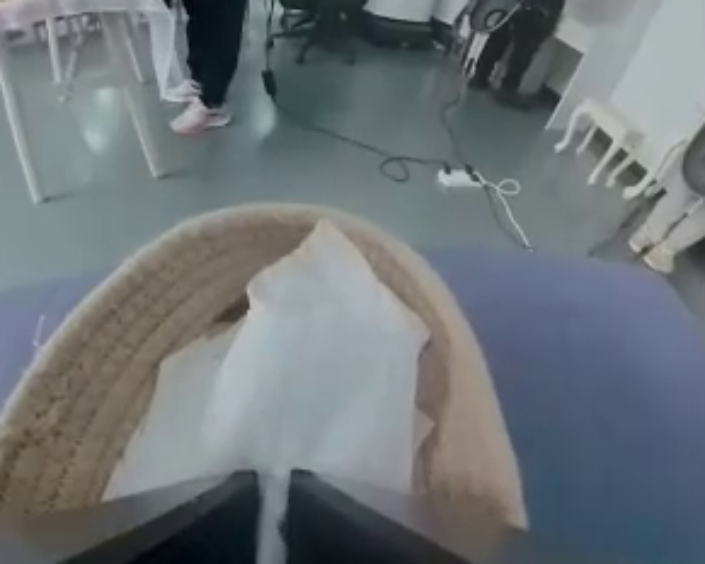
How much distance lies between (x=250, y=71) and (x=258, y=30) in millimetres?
868

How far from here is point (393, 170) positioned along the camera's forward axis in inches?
65.15

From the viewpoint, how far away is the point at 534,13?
82.36 inches

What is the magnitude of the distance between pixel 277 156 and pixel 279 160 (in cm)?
4.0

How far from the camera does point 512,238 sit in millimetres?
1564

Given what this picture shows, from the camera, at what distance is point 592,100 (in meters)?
1.972

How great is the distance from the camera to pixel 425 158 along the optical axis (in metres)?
1.779

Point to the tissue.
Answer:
(304,349)

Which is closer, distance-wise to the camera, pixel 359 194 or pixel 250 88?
pixel 359 194

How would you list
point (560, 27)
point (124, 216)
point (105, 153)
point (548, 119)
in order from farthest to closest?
point (548, 119), point (560, 27), point (105, 153), point (124, 216)

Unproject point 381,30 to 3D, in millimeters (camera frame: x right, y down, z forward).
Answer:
(307, -2047, 2682)

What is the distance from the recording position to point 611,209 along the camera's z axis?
77.90 inches

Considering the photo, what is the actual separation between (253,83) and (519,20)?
1.846 m

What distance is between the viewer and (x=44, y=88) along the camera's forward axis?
5.199 ft

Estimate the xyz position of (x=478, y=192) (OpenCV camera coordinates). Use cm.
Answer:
(60.0, -41.7, 170.5)

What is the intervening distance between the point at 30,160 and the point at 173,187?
0.557 metres

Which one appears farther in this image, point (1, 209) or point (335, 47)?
point (335, 47)

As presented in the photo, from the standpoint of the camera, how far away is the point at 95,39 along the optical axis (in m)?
1.867
